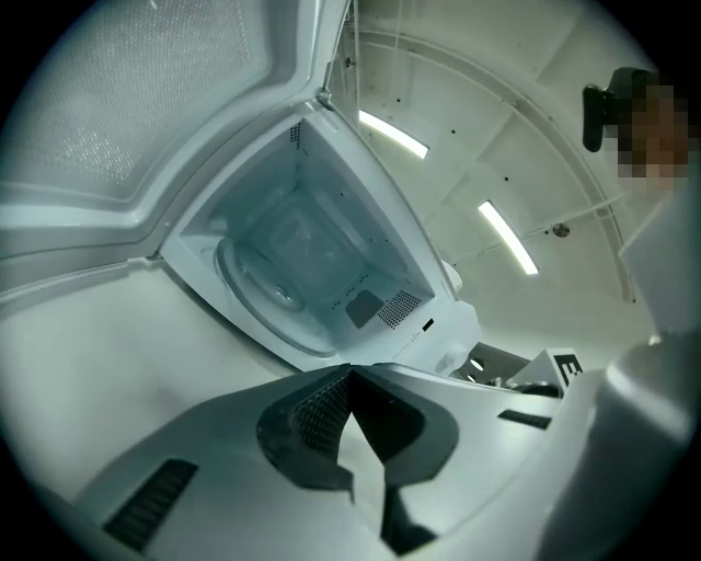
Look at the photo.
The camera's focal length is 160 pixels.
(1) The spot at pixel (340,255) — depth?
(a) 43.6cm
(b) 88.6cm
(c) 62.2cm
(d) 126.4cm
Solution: (a)
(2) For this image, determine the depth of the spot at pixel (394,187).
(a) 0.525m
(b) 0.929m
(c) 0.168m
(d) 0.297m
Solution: (c)
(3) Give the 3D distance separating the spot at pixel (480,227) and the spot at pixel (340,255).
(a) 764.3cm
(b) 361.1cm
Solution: (b)
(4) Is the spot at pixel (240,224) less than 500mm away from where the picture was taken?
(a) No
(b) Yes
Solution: (b)
